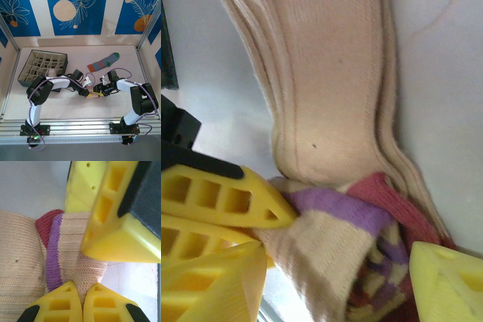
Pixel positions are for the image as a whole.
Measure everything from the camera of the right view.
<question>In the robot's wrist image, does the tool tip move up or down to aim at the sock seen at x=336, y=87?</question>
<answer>up</answer>
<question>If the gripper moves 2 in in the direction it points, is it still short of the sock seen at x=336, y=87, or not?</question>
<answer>no</answer>
